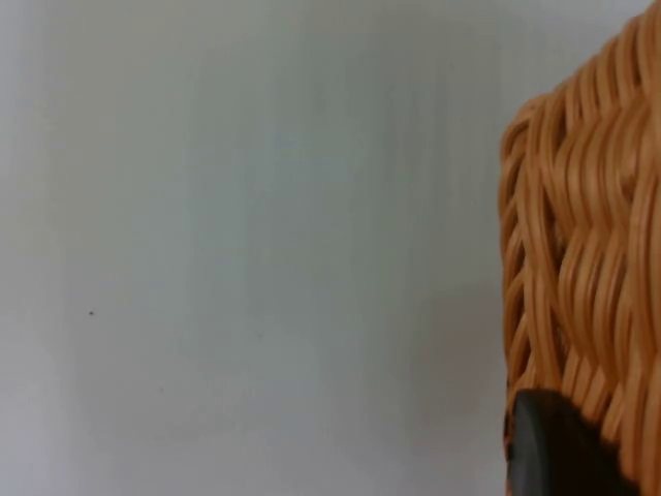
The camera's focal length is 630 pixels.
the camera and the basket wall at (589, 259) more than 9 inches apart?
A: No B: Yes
A
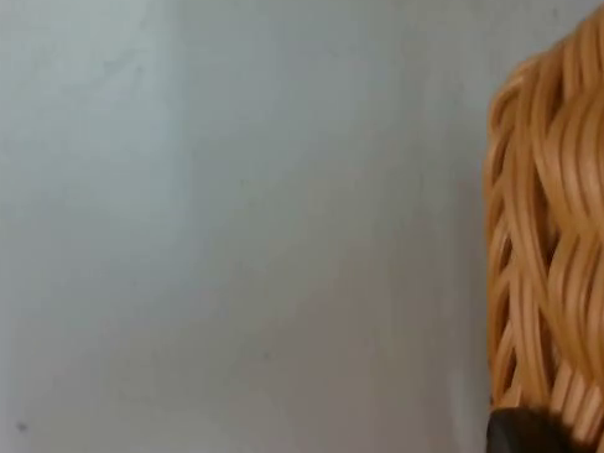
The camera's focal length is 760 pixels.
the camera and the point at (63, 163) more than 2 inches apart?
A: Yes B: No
A
